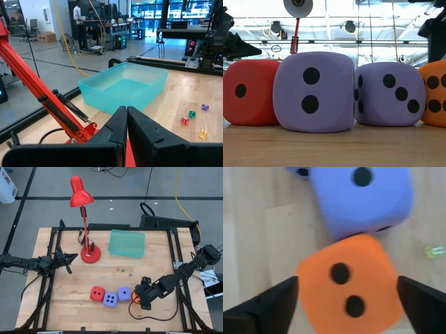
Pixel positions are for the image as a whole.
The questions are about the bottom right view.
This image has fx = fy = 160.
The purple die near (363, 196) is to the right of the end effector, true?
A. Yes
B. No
A. Yes
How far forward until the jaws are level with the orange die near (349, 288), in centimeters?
1.1 centimeters
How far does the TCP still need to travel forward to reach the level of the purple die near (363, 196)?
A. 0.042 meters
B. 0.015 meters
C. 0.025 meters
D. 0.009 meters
A. 0.042 meters
